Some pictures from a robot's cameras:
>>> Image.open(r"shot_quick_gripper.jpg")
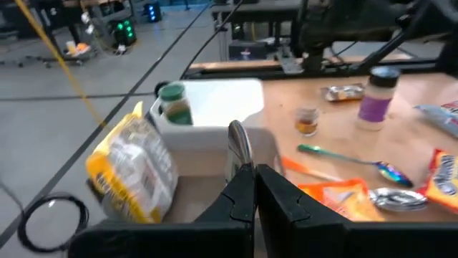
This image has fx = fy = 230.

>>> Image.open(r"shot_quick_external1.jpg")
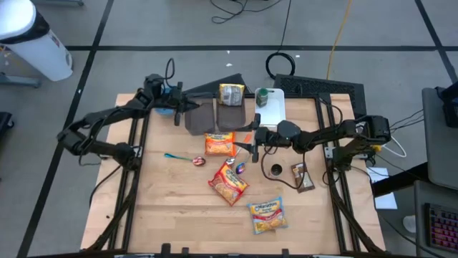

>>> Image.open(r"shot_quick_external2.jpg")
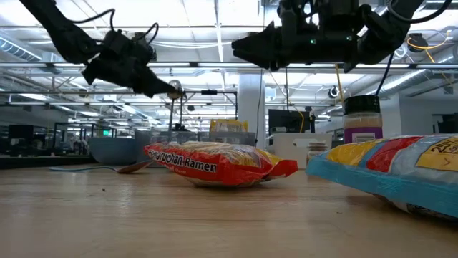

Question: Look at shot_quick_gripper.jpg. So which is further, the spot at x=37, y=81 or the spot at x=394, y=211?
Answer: The more distant is the spot at x=37, y=81.

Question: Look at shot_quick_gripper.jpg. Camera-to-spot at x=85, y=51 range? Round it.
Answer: 12 ft, roughly.

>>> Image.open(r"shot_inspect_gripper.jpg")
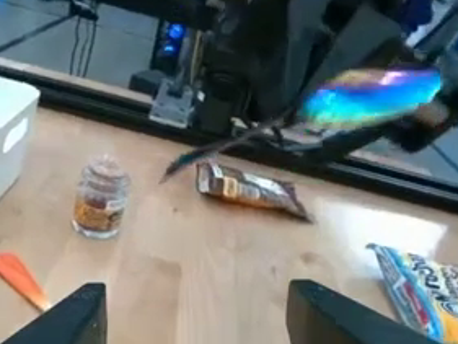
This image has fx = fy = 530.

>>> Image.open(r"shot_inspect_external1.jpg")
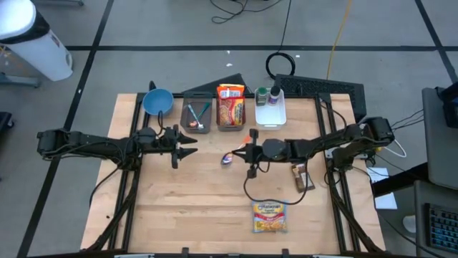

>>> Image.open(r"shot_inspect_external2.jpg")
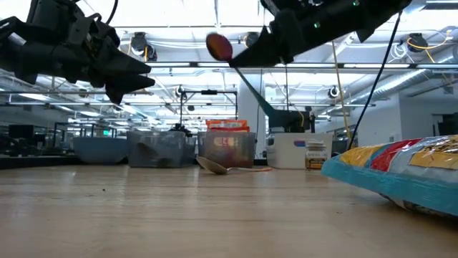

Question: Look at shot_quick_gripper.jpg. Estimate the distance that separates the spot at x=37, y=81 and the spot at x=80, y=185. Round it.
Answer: It's about 8 ft.

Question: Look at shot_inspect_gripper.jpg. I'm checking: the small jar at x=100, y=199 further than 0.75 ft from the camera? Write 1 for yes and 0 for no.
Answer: 1

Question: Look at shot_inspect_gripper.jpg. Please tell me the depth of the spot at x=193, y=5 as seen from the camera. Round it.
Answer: Depth: 1 ft.

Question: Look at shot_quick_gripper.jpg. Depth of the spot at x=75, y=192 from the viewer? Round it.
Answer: Maybe 5 ft.

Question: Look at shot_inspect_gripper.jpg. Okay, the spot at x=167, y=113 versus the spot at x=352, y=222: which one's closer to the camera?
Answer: The spot at x=352, y=222 is nearer the lens.

